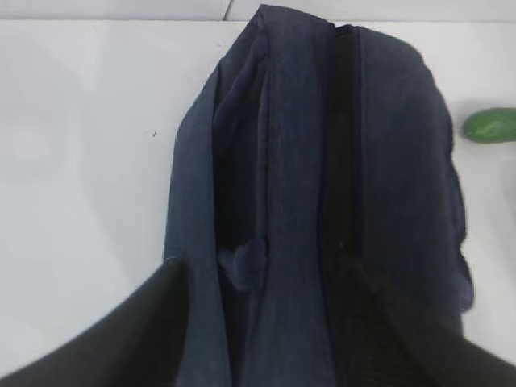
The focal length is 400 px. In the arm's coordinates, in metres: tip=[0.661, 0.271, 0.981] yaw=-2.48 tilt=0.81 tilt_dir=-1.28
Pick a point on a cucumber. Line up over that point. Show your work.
Cucumber: pixel (490, 125)
Spot straight below the gripper: (164, 321)
Offset right in the picture ≈ 0.322 m
Offset up in the picture ≈ 0.205 m
Picture right, in the arm's axes = (cos(yaw), sin(yaw)) = (cos(-2.48), sin(-2.48)) = (-0.789, -0.614)
Picture up, in the arm's axes = (-sin(yaw), cos(yaw)) = (0.614, -0.789)
Move = offset right · picture right + offset up · picture up = 0.322 · (-0.789, -0.614) + 0.205 · (0.614, -0.789) = (-0.128, -0.359) m
Goal = tip + move = (0.661, 0.271) + (-0.128, -0.359) = (0.533, -0.088) m
Distance to move = √((-0.128)² + (-0.359)²) = 0.381 m
Lined up before moving (within 0.02 m)? 0.381 ≥ 0.02, so no
